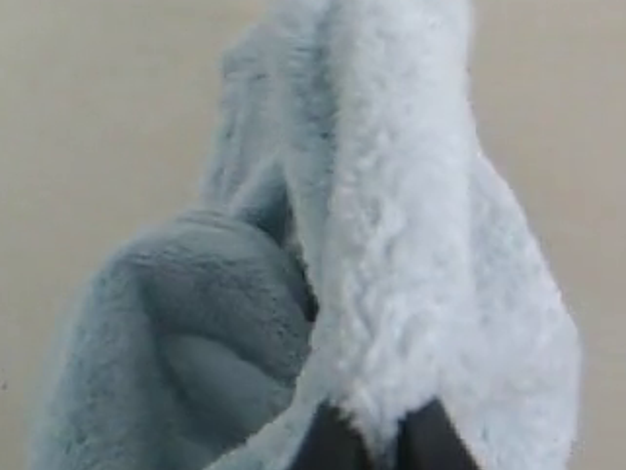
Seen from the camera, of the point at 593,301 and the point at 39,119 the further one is the point at 39,119.
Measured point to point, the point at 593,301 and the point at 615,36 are 3.4 inches apart.
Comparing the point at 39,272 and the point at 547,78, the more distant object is the point at 39,272.
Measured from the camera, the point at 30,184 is 16.6 inches away.
